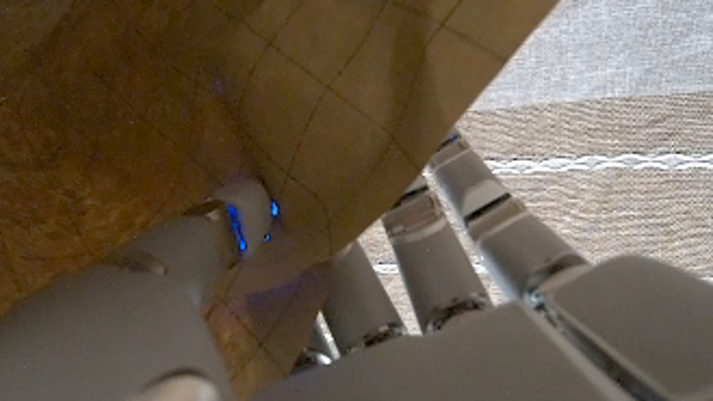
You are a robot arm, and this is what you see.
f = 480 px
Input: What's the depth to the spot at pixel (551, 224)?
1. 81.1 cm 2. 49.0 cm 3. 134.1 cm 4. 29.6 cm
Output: 2. 49.0 cm
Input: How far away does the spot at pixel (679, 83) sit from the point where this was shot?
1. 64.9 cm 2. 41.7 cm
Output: 2. 41.7 cm
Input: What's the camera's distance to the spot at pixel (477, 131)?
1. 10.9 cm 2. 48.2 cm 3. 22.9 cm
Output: 2. 48.2 cm
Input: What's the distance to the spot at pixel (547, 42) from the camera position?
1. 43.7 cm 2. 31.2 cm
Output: 1. 43.7 cm
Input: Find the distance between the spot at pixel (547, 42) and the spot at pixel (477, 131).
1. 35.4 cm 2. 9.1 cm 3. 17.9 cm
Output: 2. 9.1 cm
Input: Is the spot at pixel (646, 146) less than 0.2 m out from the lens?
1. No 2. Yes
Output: 1. No
